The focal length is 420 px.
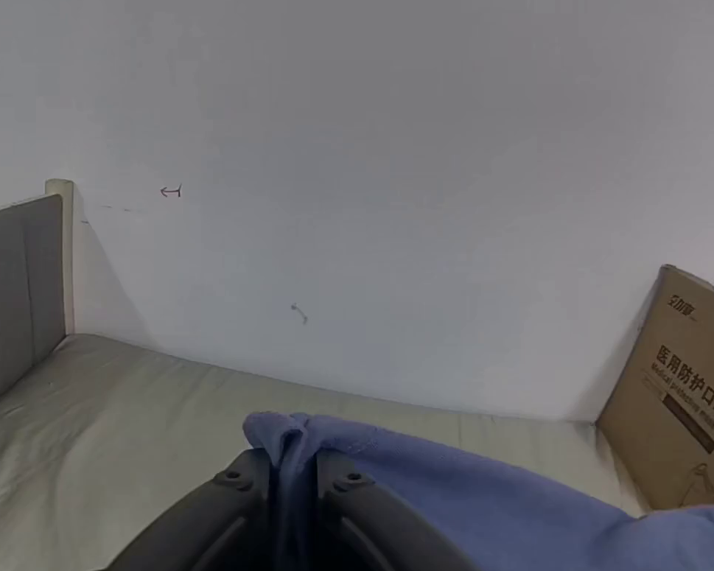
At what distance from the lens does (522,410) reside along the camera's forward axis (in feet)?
3.56

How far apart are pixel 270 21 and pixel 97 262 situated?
0.70 m

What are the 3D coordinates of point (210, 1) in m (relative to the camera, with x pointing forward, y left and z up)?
(0.716, 0.292, 0.605)

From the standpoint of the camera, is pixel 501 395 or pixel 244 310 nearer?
pixel 244 310

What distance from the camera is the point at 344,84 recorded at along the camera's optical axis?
0.80m

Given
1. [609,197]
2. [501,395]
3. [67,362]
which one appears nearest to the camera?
[67,362]

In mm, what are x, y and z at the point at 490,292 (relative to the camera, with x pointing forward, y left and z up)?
(963, -315, -16)

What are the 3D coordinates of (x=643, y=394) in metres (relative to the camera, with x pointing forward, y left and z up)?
(0.955, -0.784, -0.293)

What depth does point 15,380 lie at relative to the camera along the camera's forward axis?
67.5cm

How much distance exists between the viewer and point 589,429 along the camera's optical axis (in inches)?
42.20

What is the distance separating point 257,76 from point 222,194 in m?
0.27

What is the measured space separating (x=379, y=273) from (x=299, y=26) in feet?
1.85

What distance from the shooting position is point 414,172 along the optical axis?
0.86m

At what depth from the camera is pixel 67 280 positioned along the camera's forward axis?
0.87 m

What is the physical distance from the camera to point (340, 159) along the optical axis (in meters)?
0.85

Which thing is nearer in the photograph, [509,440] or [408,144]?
[408,144]

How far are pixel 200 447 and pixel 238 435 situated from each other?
0.08 m

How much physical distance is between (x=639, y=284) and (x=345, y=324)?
0.80 m

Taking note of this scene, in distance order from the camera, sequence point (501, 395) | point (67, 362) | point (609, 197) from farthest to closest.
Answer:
point (501, 395) > point (609, 197) > point (67, 362)

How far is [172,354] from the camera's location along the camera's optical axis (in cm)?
98.7

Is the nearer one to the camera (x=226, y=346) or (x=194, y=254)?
(x=194, y=254)

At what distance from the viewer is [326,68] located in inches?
30.83

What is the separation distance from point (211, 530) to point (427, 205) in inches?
34.17
